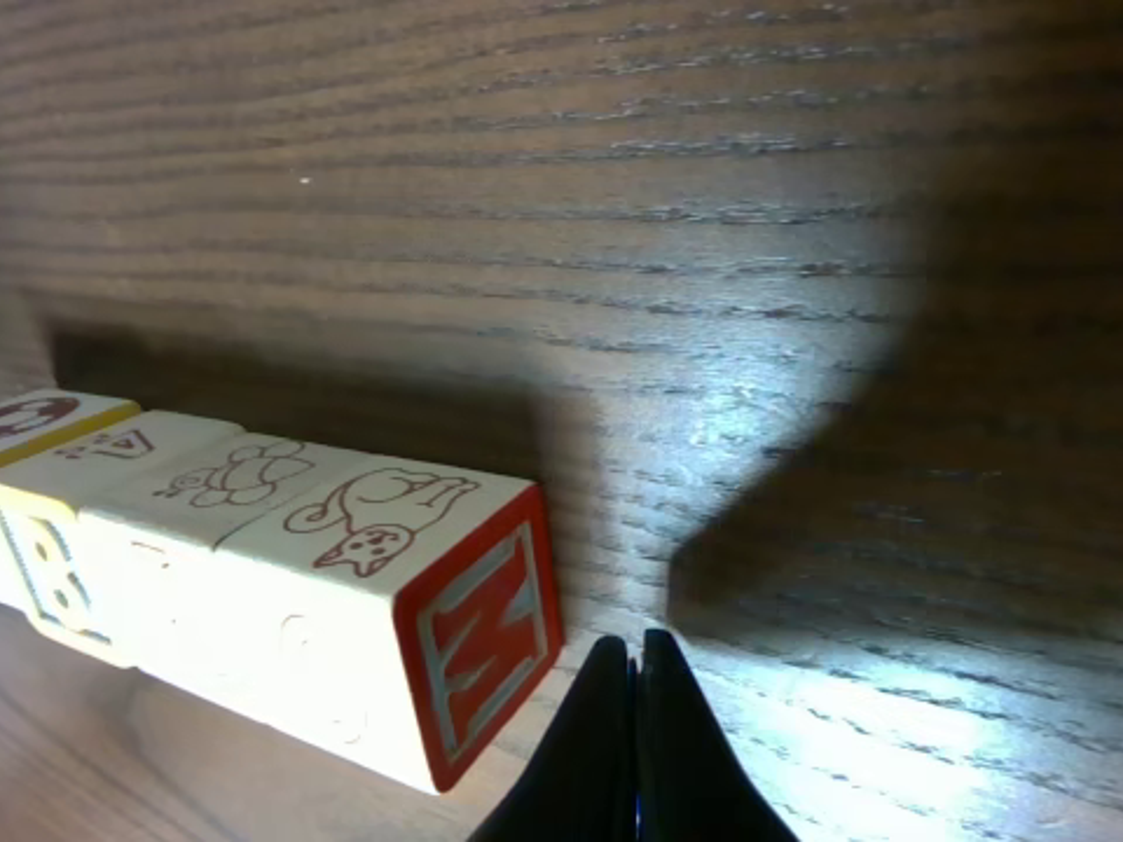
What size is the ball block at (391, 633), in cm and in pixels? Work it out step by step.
Real span ≈ 4.6 cm
Endpoints: (368, 457), (411, 784)
Span in the image = √((411 - 368)² + (784 - 457)²) = 330 px
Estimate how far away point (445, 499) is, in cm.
10.1
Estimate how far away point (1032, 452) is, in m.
0.07
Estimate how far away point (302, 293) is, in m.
0.11
